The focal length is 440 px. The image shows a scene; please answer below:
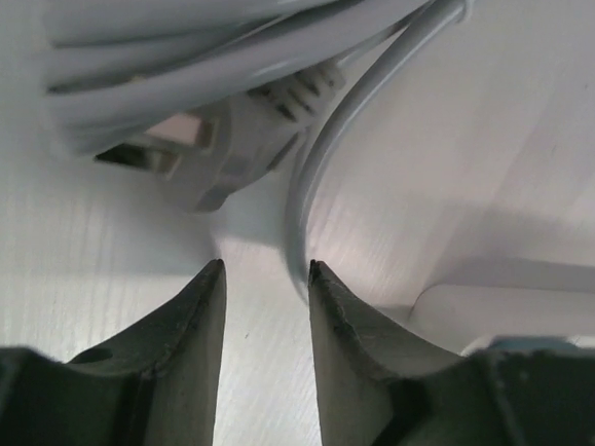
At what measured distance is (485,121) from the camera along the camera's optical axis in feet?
0.51

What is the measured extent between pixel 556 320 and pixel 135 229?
169 mm

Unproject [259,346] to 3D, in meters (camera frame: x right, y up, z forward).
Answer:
(-0.015, -0.049, 0.176)

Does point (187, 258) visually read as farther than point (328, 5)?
Yes

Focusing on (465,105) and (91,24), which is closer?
(91,24)

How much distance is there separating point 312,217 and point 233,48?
0.08 m

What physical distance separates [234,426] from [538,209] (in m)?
0.16

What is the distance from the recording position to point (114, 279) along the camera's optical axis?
5.58 inches

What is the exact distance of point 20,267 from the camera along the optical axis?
0.13 m

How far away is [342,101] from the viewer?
0.446 feet

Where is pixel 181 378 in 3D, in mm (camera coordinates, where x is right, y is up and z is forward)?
(-19, -25, 69)

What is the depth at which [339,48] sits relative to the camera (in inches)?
3.62

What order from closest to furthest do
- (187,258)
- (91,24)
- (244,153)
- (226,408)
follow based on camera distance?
(91,24) → (244,153) → (187,258) → (226,408)

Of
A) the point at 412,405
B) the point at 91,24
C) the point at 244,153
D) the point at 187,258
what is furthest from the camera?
the point at 187,258

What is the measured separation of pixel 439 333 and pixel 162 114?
0.458 ft

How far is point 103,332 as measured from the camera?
0.15m

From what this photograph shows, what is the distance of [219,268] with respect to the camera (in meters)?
0.13

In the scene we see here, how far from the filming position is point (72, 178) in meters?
0.12

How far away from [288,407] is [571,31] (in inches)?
7.15

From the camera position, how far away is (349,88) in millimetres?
136

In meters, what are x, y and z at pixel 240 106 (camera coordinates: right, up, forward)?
(-0.013, 0.027, 0.101)

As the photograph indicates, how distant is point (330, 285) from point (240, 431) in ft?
0.38

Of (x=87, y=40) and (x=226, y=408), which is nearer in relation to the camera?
(x=87, y=40)
